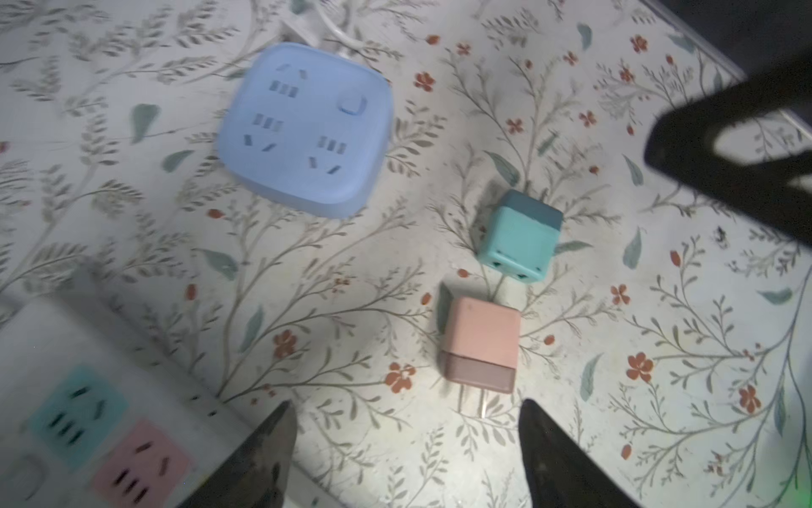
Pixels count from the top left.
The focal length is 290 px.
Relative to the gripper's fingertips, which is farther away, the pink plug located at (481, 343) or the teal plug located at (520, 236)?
the teal plug
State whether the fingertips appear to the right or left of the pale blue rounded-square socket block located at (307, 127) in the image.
right
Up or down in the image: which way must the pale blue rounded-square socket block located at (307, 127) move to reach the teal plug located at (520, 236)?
down
